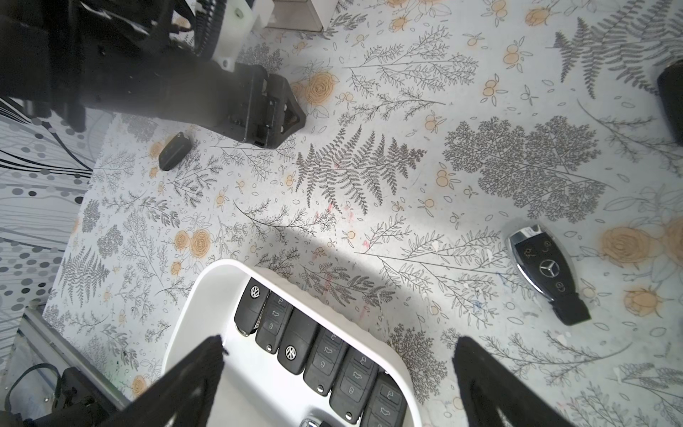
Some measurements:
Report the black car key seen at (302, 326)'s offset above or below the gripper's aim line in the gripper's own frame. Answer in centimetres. down 12.4
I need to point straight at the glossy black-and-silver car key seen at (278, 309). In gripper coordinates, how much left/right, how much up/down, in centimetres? left 6.7, down 11.8
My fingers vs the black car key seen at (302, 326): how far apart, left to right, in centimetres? left 3.9
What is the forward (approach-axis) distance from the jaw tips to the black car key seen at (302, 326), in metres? 0.113
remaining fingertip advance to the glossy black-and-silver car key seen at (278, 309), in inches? 5.1
